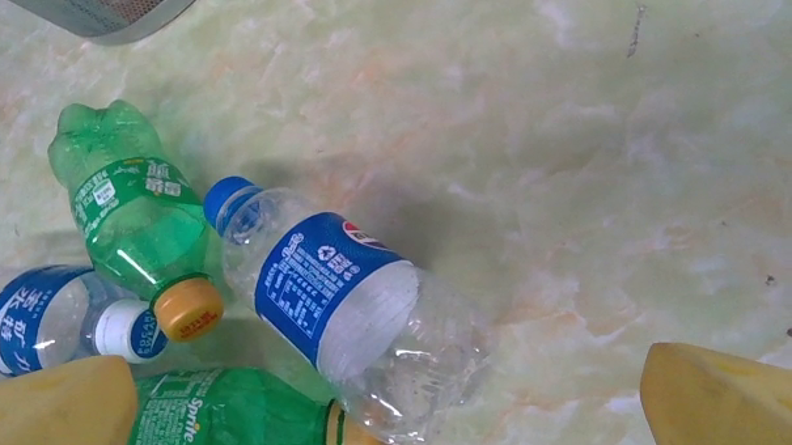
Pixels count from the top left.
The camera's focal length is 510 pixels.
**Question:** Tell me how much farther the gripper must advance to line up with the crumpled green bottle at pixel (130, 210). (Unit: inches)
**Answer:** Roughly 5.9in ahead of the tips.

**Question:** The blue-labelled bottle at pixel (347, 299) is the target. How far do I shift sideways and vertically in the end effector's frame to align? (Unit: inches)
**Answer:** To line the gripper up with the blue-labelled bottle at pixel (347, 299) in its own frame, it should move 0.5in left and 1.8in down.

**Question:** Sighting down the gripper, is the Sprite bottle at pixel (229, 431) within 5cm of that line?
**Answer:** no

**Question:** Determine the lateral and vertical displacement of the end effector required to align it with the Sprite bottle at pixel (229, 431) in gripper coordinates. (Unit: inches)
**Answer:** To line the gripper up with the Sprite bottle at pixel (229, 431) in its own frame, it should move 2.4in left and 4.0in down.

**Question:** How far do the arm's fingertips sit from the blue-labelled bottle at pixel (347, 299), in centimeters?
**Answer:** That's about 9.4cm.

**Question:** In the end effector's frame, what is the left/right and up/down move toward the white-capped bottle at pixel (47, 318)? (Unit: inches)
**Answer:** The sideways and vertical offset from the gripper's axis to the white-capped bottle at pixel (47, 318) is 6.4in left and 3.7in down.

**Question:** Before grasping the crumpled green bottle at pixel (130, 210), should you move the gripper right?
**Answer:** no

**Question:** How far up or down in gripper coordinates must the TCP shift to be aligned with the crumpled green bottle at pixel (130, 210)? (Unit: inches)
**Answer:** The up/down move of the end effector in its own frame that lines it up with the crumpled green bottle at pixel (130, 210) is 1.9in down.

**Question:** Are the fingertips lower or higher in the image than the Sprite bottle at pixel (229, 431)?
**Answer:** The fingertips are higher in the image.

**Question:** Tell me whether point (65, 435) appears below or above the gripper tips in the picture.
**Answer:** In the picture, point (65, 435) is below the gripper tips.

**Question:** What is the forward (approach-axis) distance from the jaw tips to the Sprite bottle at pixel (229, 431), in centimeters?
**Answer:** It's 7.0cm.

